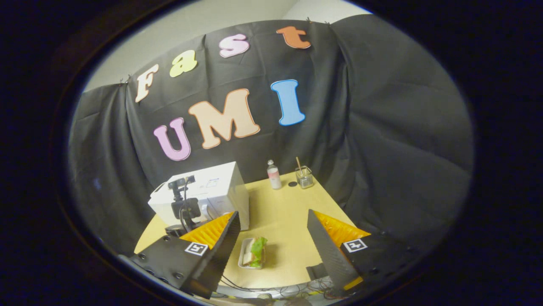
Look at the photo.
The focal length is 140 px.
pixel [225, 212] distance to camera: 43.8 centimetres
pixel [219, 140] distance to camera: 75.3 centimetres
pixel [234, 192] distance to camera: 49.1 centimetres
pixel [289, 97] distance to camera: 69.8 centimetres
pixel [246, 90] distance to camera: 65.0 centimetres
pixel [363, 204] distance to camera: 88.9 centimetres
